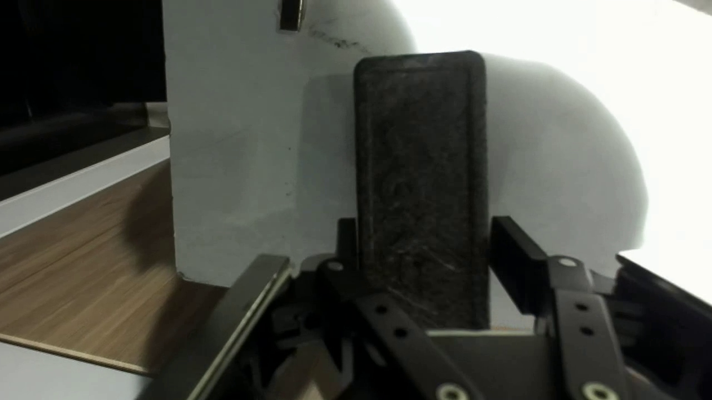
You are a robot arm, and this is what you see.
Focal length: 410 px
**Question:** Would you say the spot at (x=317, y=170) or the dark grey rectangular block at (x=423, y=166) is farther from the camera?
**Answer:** The spot at (x=317, y=170) is deeper.

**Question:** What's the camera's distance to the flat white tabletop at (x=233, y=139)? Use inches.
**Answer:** 8.5 in, roughly.

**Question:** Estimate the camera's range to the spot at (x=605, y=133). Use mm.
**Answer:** Looks like 169 mm.

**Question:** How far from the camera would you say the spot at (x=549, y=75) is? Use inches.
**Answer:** Estimated at 6.7 in.

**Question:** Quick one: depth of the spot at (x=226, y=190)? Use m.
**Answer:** Around 0.222 m.

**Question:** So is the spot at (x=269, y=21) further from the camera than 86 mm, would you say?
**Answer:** Yes.

